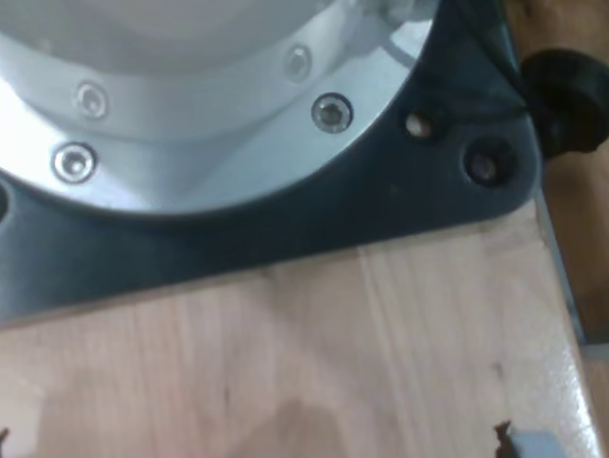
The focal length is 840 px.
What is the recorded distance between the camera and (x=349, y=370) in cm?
18.2

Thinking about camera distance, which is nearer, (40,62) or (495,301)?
(40,62)

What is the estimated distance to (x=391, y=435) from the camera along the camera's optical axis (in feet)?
0.595

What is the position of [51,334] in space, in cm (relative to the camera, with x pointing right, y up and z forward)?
(-5.4, -2.2, 17.7)

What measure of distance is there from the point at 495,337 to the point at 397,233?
0.032 metres

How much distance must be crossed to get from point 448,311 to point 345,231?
29mm

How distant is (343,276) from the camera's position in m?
0.185

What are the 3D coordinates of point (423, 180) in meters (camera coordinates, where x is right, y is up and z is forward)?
(0.026, 0.011, 0.184)

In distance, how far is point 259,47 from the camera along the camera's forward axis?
0.141m

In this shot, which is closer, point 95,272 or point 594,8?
point 95,272

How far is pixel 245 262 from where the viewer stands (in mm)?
179

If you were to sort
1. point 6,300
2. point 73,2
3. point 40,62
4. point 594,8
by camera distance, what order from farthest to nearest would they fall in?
point 594,8, point 6,300, point 40,62, point 73,2

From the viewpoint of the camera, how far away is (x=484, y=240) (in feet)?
0.621

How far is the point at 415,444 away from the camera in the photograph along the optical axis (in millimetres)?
181

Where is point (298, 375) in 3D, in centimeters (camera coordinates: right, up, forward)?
(-0.1, -3.2, 18.1)

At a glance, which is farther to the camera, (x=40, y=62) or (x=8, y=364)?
(x=8, y=364)

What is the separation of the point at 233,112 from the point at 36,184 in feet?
0.138

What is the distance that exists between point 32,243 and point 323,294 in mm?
63

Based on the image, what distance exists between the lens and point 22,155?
0.167 metres

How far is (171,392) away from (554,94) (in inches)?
4.17

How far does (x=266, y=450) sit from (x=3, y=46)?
9.6 centimetres

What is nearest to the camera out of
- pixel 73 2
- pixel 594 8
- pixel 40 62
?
pixel 73 2

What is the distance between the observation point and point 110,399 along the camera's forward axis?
177 mm
